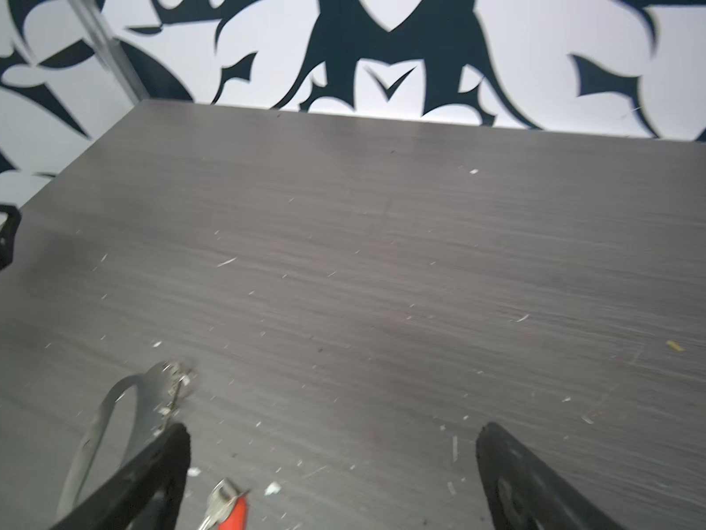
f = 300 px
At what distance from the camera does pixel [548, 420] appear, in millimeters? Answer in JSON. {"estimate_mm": 257}
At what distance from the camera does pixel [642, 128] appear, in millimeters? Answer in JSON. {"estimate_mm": 461}
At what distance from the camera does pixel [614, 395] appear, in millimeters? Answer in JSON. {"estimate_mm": 265}
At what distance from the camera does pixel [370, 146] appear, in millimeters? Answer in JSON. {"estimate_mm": 486}
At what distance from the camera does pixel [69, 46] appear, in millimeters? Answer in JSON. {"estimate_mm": 558}
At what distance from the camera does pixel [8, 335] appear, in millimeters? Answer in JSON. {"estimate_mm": 337}
